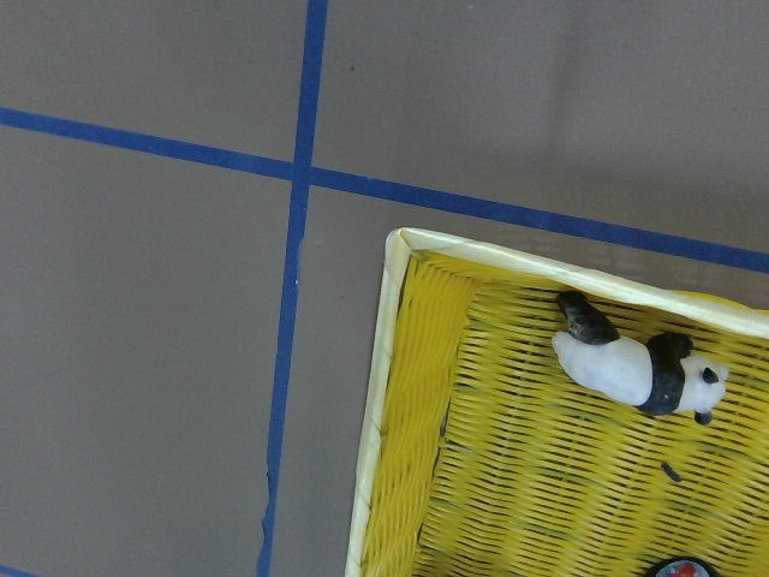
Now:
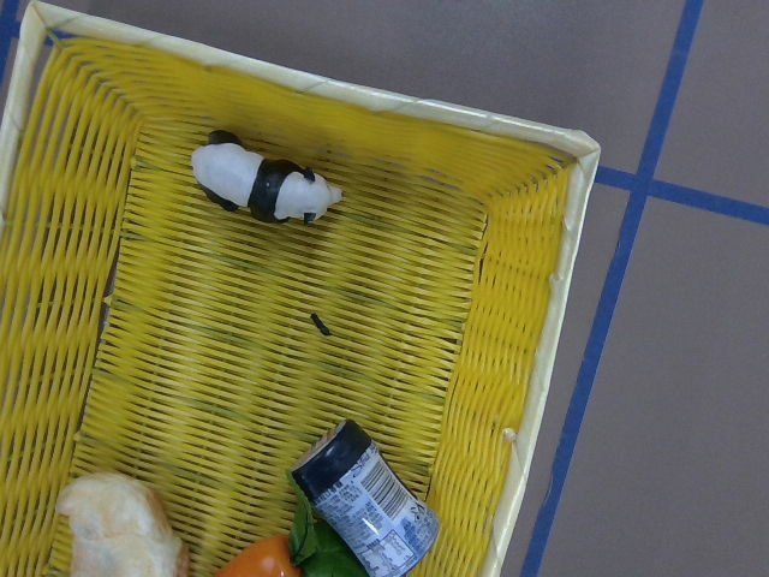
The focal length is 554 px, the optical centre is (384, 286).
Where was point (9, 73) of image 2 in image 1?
[308, 222]
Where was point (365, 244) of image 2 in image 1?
[731, 401]
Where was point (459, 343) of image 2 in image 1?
out of view
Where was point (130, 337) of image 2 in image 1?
[463, 473]
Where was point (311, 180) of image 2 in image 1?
[711, 382]
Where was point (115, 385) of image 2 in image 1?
[449, 511]
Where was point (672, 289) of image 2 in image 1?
out of view
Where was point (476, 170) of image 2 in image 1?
out of view
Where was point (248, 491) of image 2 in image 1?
out of view
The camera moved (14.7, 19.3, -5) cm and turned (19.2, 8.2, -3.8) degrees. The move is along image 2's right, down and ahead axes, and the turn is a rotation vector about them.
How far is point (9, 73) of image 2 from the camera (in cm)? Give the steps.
In image 1: (308, 222)
Lens distortion: small
Without the rotation = (308, 222) rotated by (-19.2, -8.2, 3.8) degrees = (221, 403)
Parallax in y = 403 - 73 = 330 px
Pixels from centre = 403 - 286 = 117 px
Depth = (focal length * move down - pixels from centre * move ahead) / parallax = (554 * 19.3 - 117 * (-5)) / 330 = (10692.2 - (-585)) / 330 = 11277.2 / 330 = 34.2 cm
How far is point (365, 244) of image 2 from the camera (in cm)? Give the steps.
In image 1: (731, 401)
Lens distortion: small
Without the rotation = (731, 401) rotated by (-19.2, -8.2, 3.8) degrees = (653, 622)
Parallax in y = 622 - 244 = 378 px
Pixels from centre = 622 - 286 = 336 px
Depth = (focal length * move down - pixels from centre * move ahead) / parallax = (554 * 19.3 - 336 * (-5)) / 378 = (10692.2 - (-1680)) / 378 = 12372.2 / 378 = 32.7 cm
